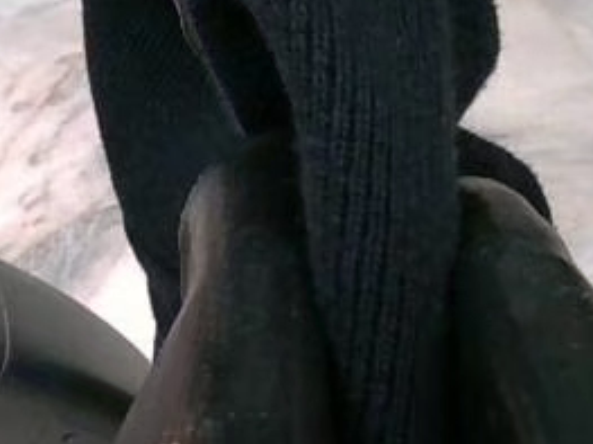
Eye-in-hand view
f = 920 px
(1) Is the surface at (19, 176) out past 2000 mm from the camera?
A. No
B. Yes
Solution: A.
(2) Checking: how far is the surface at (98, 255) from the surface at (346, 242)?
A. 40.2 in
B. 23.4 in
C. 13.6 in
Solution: A.
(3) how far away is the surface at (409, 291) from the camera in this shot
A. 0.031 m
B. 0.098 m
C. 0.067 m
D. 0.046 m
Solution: C.
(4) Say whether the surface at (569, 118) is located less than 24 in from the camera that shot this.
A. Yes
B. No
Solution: B.
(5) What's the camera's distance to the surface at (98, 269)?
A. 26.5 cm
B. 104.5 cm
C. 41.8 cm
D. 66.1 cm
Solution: B.
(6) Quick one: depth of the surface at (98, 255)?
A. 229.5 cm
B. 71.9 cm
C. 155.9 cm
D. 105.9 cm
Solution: D.
